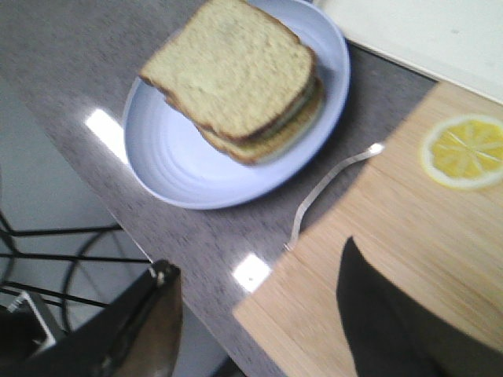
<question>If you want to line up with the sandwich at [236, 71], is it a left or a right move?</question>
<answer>Going by the photo, left.</answer>
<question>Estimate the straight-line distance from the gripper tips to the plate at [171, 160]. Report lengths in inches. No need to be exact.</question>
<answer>About 11 inches straight-line.</answer>
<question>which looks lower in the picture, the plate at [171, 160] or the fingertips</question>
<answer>The fingertips are lower in the picture.</answer>
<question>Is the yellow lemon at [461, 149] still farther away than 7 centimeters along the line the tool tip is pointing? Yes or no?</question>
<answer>Yes.</answer>
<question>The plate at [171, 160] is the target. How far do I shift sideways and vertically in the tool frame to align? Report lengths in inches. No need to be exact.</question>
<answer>You'd move 3 inches to the left and 2 inches down.</answer>
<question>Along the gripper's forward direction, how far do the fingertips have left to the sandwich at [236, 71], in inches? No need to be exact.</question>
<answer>9 inches or so.</answer>
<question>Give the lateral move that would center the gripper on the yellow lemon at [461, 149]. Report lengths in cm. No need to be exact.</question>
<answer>Just about 14 centimeters to the right.</answer>
